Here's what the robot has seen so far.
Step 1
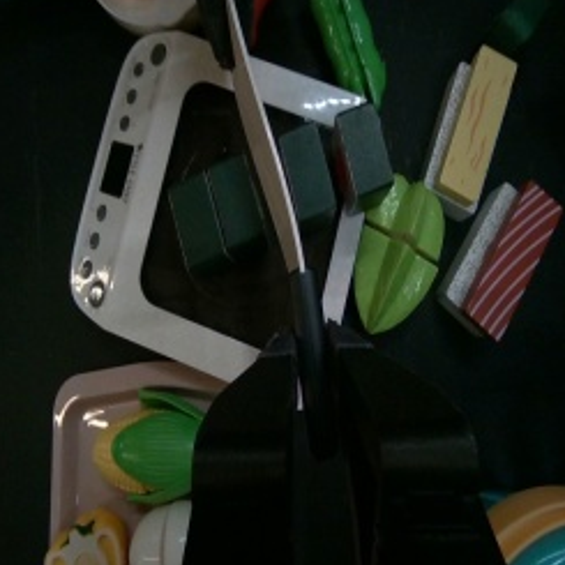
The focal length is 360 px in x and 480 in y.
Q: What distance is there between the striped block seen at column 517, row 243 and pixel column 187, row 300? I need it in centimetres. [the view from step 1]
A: Around 22.0 cm.
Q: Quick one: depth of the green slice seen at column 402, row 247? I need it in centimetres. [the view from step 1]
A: Around 23.2 cm.
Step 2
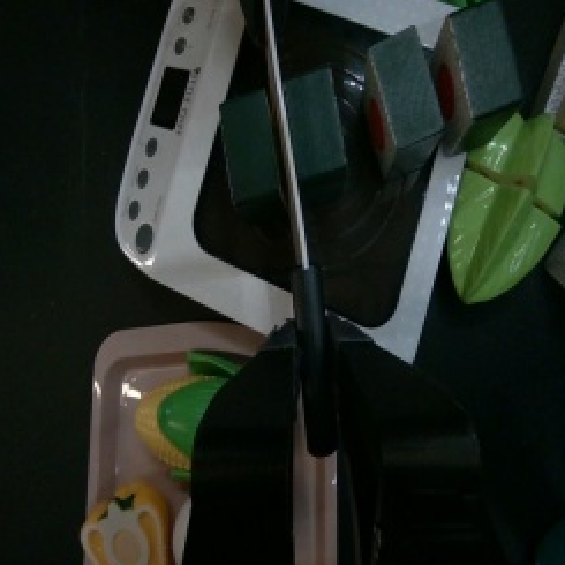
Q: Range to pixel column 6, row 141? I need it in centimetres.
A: Around 25.7 cm.
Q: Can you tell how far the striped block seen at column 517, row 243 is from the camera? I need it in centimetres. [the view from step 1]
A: Around 23.8 cm.
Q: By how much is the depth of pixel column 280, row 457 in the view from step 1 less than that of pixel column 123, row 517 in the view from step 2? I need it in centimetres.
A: 12.7 cm.
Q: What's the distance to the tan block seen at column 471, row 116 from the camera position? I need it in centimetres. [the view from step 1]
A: Around 24.7 cm.
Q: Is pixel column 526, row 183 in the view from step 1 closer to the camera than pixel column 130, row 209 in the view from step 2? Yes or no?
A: No.
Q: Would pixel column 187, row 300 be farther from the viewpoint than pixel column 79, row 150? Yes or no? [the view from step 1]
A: No.
